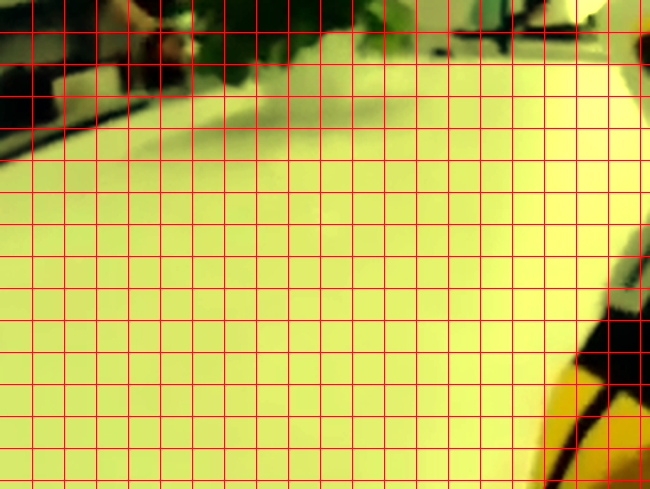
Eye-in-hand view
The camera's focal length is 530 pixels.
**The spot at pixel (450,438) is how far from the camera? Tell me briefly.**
Around 17.5 cm.

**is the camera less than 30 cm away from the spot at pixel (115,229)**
no

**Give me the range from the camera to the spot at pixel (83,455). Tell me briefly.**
It's about 19.3 cm away.

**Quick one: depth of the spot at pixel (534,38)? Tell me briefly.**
Estimated at 340.5 cm.

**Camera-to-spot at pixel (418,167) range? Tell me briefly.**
Maybe 48.8 cm.

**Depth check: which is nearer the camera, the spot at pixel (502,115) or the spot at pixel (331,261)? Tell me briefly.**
The spot at pixel (331,261) is closer.

